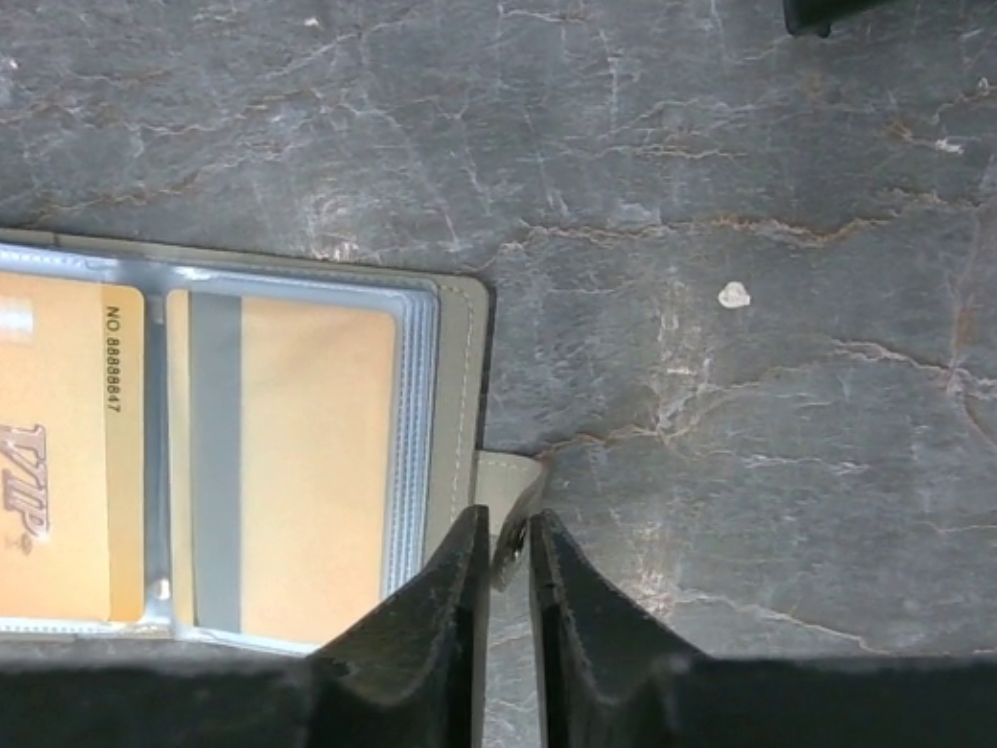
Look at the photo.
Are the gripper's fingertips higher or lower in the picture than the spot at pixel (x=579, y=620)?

higher

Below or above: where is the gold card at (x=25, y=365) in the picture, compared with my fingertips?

above

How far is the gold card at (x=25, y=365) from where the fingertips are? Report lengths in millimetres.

122 millimeters

